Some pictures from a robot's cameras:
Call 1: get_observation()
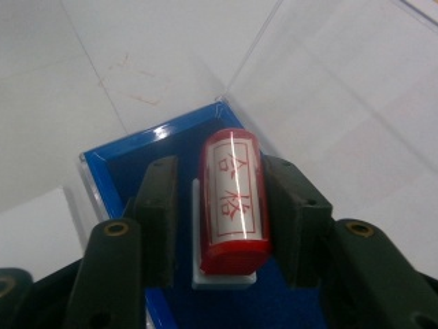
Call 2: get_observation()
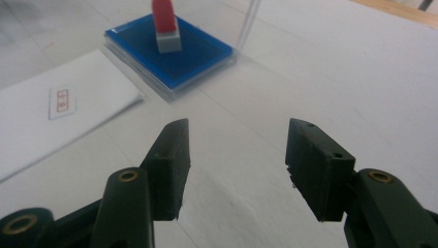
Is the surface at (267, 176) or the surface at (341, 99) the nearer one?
The surface at (267, 176).
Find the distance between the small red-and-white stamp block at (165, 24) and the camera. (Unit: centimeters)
Around 21.8 centimeters.
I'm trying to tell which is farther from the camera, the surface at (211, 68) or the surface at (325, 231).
The surface at (211, 68).
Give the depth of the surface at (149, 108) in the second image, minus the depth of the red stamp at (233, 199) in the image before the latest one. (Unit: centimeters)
11.9 centimeters.
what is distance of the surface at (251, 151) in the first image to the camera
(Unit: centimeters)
Around 9.8 centimeters.
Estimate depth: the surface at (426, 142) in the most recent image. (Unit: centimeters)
Around 18.9 centimeters.
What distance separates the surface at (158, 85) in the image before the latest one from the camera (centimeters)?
Around 19.5 centimeters.
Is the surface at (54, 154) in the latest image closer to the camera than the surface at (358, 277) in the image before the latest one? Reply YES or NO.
NO.
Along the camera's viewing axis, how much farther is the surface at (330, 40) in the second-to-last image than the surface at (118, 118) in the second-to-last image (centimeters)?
Around 6.2 centimeters.
